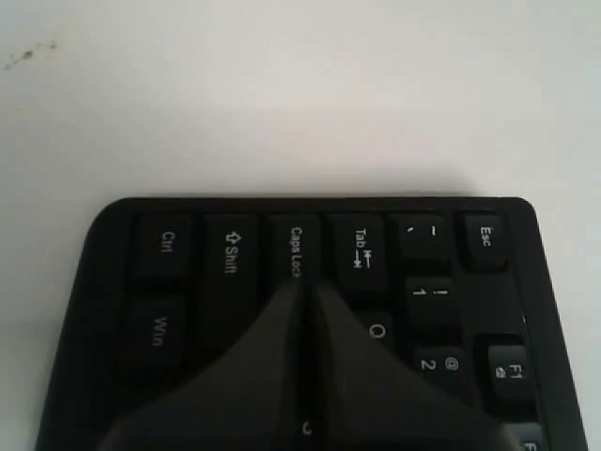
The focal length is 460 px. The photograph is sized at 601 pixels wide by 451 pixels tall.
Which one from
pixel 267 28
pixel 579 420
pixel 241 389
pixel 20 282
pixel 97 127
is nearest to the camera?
pixel 241 389

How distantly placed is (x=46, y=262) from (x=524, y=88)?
18.6cm

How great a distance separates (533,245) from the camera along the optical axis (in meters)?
0.143

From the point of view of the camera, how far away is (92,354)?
12.4cm

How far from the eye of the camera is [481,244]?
0.139 meters

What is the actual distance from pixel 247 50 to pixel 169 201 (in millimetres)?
76

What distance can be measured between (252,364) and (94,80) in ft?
0.466

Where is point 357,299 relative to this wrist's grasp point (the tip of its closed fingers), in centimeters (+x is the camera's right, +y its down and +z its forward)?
(1.5, -0.7, 1.1)

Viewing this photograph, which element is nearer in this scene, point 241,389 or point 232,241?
point 241,389

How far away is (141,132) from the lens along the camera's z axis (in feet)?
0.549

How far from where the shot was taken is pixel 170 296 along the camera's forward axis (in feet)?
0.422

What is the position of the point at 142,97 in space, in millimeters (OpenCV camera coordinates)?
(-59, -41, 173)

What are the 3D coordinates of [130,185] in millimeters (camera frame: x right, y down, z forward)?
(-58, -7, 159)

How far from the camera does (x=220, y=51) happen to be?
18.4 centimetres

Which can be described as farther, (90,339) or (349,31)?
(349,31)

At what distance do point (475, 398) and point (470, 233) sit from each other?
46mm

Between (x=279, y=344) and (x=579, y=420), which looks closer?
(x=279, y=344)

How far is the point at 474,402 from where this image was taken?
123mm

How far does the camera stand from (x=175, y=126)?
169 millimetres

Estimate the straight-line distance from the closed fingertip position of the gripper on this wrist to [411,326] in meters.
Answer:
0.030

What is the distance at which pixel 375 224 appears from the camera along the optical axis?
0.140 m

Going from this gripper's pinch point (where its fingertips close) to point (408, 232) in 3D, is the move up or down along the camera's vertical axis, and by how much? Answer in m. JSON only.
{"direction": "up", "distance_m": 0.026}

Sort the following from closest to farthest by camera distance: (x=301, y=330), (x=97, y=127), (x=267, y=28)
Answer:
1. (x=301, y=330)
2. (x=97, y=127)
3. (x=267, y=28)

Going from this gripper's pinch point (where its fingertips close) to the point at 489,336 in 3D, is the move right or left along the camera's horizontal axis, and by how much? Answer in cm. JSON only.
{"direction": "right", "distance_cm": 5.1}

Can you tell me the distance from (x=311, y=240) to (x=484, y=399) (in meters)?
0.062

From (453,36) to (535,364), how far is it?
0.132 m

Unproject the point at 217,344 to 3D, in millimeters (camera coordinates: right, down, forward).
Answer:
(-22, 37, 123)
